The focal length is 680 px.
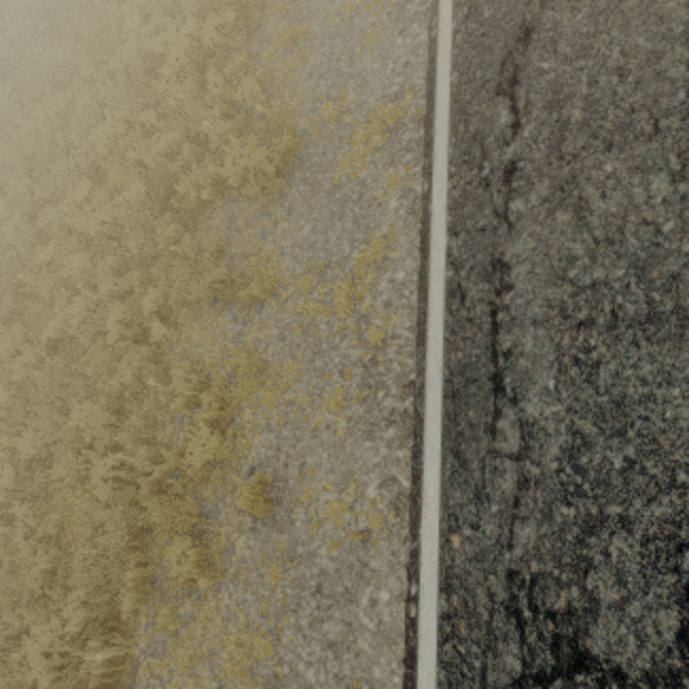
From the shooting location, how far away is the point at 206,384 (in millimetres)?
7890

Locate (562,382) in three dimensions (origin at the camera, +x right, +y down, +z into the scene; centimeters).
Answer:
(170, 28, 540)

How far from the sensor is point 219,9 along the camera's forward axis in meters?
9.43

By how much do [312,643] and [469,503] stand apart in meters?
1.97

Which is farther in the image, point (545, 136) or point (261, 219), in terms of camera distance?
point (261, 219)

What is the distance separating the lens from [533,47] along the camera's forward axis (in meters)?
6.45

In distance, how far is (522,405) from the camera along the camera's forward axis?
18.2ft

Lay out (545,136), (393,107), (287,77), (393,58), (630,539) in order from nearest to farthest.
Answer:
(630,539), (545,136), (393,107), (393,58), (287,77)

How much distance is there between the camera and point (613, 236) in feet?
17.9

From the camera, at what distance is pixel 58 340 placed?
9852 mm

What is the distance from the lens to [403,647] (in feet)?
18.7

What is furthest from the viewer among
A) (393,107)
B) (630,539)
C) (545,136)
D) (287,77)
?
(287,77)

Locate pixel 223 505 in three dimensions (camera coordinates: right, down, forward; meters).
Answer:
(-1.27, 1.66, 7.25)

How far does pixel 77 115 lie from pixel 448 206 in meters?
7.54

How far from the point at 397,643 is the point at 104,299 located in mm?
6045

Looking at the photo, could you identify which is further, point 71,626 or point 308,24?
point 308,24

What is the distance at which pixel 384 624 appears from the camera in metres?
5.87

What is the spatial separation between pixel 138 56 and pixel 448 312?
7896 millimetres

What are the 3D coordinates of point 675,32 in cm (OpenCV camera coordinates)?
(281, -266, 562)

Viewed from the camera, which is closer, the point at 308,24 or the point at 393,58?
the point at 393,58

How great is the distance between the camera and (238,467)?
729 cm

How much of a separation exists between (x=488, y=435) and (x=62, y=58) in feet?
36.8

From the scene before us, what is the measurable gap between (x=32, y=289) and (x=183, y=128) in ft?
12.1
